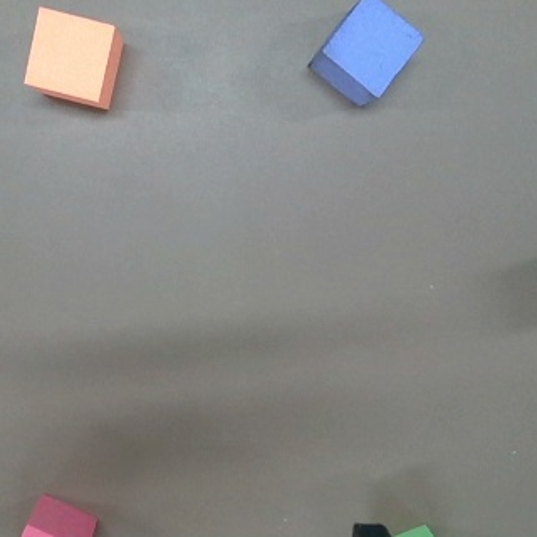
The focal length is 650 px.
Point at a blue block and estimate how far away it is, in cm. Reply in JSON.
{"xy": [371, 46], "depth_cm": 50.3}
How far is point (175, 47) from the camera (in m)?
0.558
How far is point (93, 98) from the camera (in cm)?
50.3
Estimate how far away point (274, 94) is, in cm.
56.6
